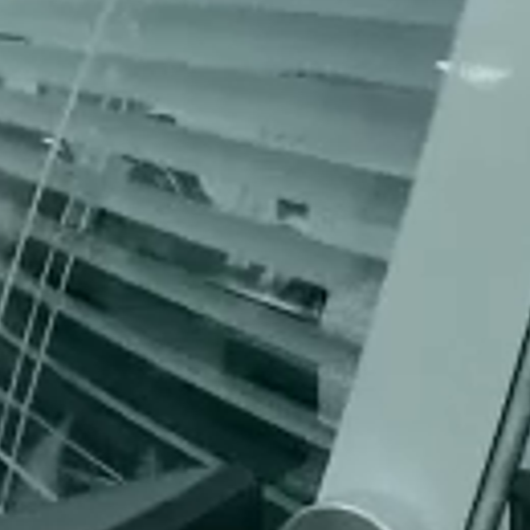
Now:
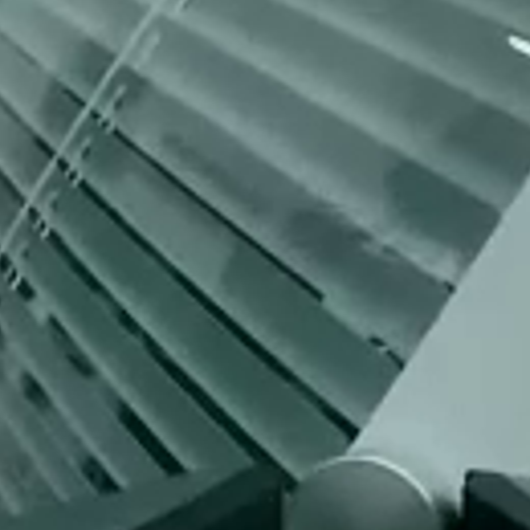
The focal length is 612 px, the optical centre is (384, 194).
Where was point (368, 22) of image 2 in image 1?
[256, 106]
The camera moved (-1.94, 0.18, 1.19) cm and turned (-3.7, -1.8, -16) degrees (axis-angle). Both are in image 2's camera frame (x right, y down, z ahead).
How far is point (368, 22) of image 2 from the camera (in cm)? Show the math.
Same point in image 1: (256, 106)
Lens distortion: small
Corrected for the turn = (256, 106) rotated by (3.7, 1.8, 16) degrees = (309, 37)
Disparity in x = 309 - 368 = -59 px
Pixels from centre = 309 - 384 = -75 px
Depth = (focal length * move right - pixels from centre * move ahead) / disparity = (612 * (-1.94) - (-75) * 1.19) / (-59) = (-1187.28 - (-89.25)) / (-59) = -1098.03 / (-59) = 18.6 cm
